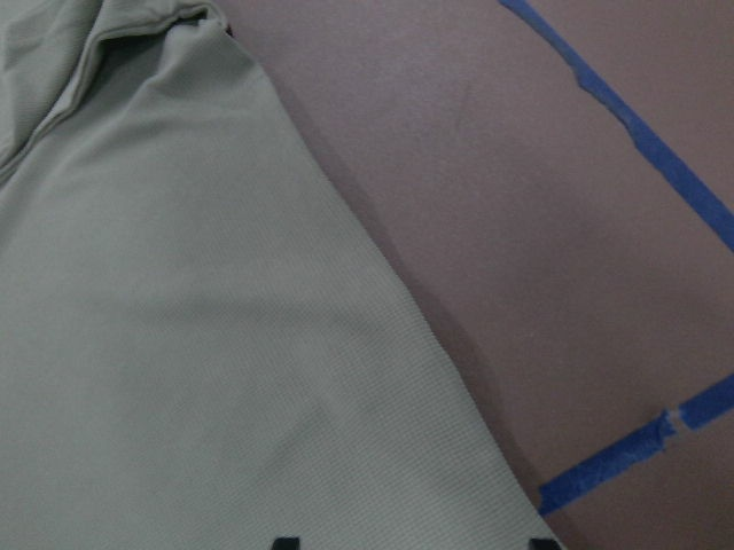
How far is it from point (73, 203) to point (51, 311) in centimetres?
6.5

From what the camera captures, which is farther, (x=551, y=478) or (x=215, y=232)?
(x=215, y=232)

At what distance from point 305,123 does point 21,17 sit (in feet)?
0.861

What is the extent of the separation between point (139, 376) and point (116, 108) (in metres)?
0.169

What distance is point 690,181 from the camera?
0.214 meters

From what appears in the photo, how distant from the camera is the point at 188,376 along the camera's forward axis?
0.260m

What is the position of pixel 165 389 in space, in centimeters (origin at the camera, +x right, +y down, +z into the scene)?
(-10.0, 5.7, 26.2)

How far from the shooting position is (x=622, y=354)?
206mm

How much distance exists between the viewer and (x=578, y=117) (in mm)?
237

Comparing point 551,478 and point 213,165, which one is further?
point 213,165

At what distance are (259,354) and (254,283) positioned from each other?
3.6 centimetres

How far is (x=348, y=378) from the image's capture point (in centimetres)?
23.3

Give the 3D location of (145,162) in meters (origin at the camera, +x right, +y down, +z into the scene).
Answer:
(-0.129, -0.064, 0.307)

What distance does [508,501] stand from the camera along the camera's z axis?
0.657 feet

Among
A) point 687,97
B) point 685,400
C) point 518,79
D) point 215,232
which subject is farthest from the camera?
point 215,232

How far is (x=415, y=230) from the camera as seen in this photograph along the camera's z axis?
246mm

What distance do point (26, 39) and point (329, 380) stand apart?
33.5 cm

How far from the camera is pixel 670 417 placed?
195 millimetres

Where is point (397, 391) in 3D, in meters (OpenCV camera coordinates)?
(0.012, 0.050, 0.224)

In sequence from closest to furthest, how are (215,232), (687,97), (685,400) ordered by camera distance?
(685,400)
(687,97)
(215,232)

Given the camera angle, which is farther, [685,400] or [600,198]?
[600,198]

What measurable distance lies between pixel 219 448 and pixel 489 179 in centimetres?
17.5

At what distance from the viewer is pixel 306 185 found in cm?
26.8
